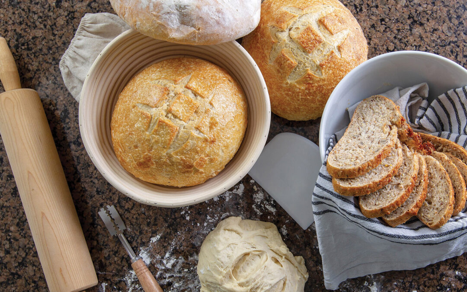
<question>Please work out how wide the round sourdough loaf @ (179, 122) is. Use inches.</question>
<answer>The round sourdough loaf @ (179, 122): about 6 in.</answer>
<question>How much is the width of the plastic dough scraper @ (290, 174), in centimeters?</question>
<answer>It measures about 9 cm.</answer>
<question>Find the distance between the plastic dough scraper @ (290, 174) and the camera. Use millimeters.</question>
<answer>The camera is 557 mm from the plastic dough scraper @ (290, 174).</answer>
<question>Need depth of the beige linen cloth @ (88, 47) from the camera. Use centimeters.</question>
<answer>About 55 cm from the camera.</answer>
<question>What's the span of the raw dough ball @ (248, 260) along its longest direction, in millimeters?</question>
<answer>close to 140 mm</answer>
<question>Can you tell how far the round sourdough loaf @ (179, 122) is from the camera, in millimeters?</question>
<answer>It's 427 mm away.</answer>
